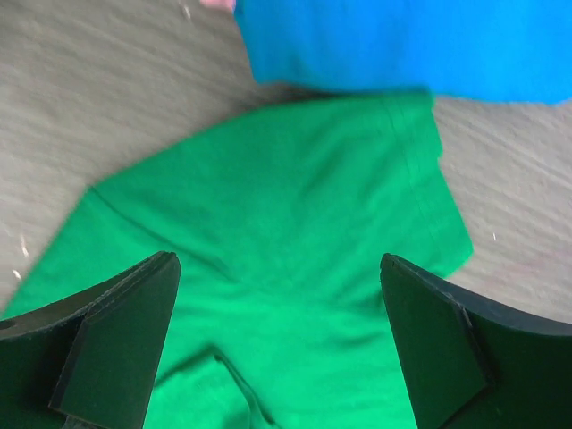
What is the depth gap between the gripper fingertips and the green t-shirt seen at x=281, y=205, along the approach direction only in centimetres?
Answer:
5.3
